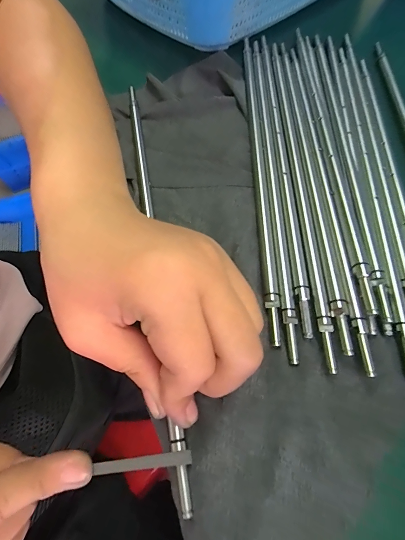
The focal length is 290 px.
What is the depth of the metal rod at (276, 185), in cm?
20.2
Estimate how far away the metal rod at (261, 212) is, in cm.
20.5
